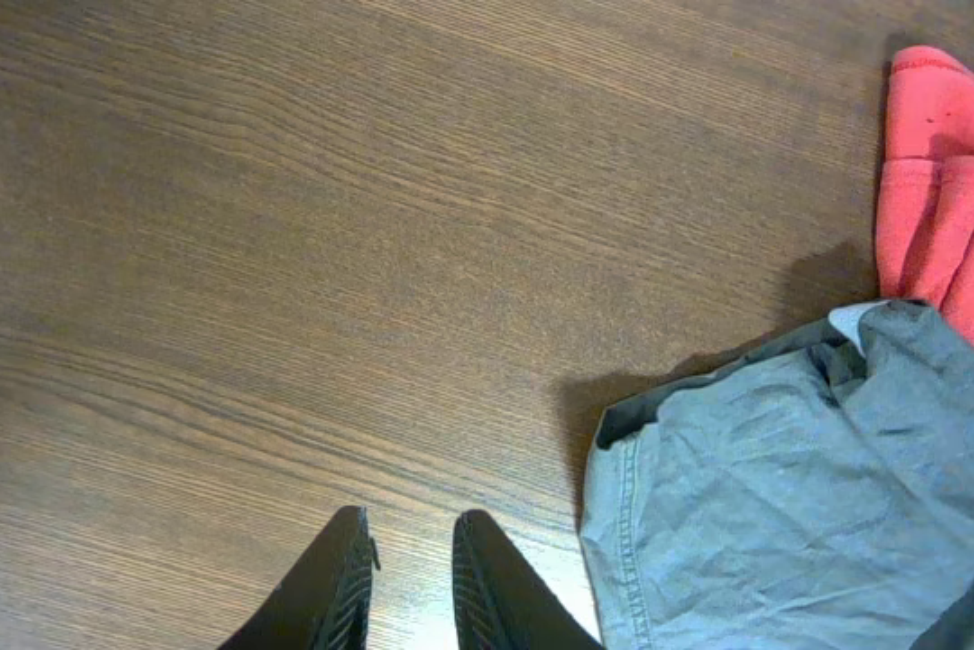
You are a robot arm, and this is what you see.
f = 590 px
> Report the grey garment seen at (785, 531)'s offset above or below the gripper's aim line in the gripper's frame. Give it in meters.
Down 0.194 meters.
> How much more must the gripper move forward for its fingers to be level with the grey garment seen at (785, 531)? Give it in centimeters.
About 20.3 centimeters.
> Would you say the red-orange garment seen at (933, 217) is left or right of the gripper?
Right.
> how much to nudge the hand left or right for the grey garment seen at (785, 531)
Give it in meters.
Right 0.231 meters.
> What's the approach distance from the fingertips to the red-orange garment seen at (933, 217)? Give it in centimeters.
About 28.5 centimeters.
